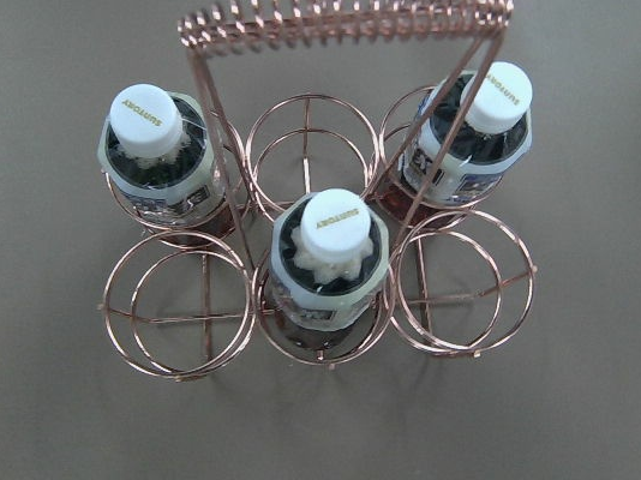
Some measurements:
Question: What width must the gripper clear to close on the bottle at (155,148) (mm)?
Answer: 57

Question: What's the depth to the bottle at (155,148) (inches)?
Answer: 10.7

